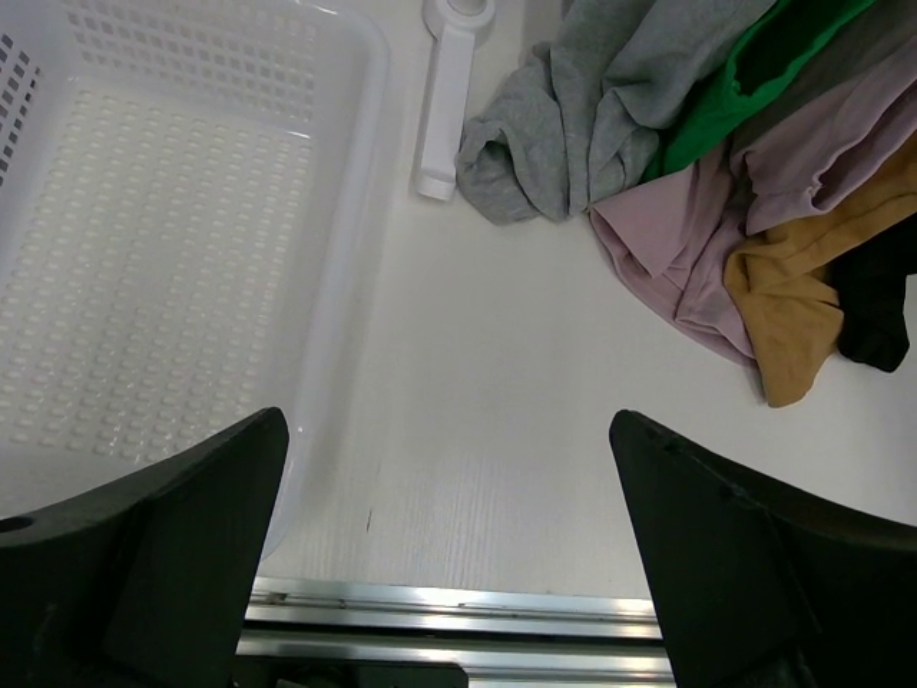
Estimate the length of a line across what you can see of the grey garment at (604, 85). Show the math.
True size ≈ 11.1 cm
Edge pixels: (555, 42), (655, 130)
Size in the image = √((655 − 555)² + (130 − 42)²) = 133 px
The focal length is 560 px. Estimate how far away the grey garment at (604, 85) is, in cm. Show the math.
Distance from the camera = focal length × true size / size in the image = 560 × 11.1 / 133 = 46.7 cm
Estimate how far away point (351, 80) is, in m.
0.372
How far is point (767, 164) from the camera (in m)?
0.414
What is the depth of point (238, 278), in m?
0.405
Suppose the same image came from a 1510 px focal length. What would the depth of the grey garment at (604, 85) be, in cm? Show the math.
Distance from the camera = focal length × true size / size in the image = 1510 × 11.1 / 133 = 126.0 cm
